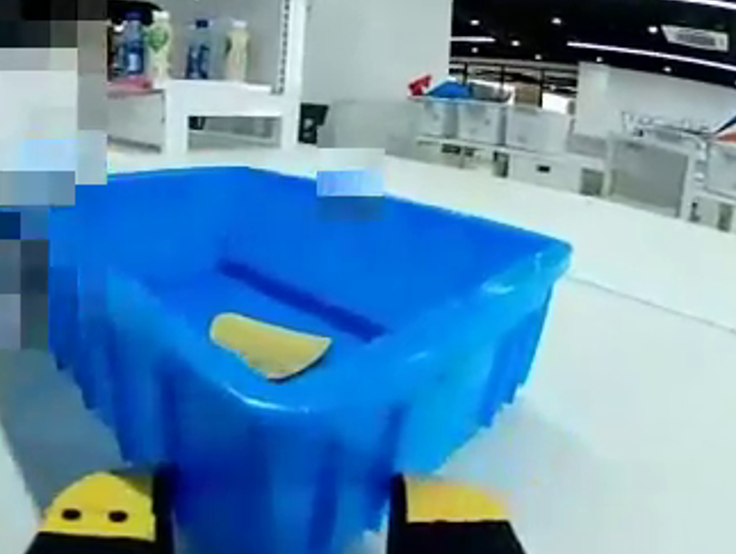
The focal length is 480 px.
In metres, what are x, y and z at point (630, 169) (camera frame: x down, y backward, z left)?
(-0.478, -2.031, -1.276)

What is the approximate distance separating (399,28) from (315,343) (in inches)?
123.29

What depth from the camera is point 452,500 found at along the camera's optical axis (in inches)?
3.70

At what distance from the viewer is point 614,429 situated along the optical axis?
19.3 cm

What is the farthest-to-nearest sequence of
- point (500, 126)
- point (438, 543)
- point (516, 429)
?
point (500, 126) > point (516, 429) > point (438, 543)

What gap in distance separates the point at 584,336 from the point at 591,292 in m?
0.092

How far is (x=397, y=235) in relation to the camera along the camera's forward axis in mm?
229

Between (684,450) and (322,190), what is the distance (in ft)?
0.745

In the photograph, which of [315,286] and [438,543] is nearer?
[438,543]

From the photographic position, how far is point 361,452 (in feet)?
0.312

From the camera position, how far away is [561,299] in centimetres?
34.3

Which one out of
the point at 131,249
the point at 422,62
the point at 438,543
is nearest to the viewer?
the point at 438,543

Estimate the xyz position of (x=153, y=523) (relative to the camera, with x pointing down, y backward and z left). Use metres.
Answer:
(0.046, -0.074, 0.037)

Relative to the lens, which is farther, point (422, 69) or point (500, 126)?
point (422, 69)

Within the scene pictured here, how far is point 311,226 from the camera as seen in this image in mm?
259

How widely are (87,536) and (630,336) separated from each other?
0.317 meters

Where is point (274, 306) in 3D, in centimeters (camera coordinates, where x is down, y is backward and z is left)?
(1.6, -25.5, 5.0)

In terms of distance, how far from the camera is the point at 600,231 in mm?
590

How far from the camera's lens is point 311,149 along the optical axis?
4.056 ft

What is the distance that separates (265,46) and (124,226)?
1.083m

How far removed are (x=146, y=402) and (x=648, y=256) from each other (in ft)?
1.790

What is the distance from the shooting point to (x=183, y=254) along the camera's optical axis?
277 millimetres

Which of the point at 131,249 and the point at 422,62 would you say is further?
the point at 422,62
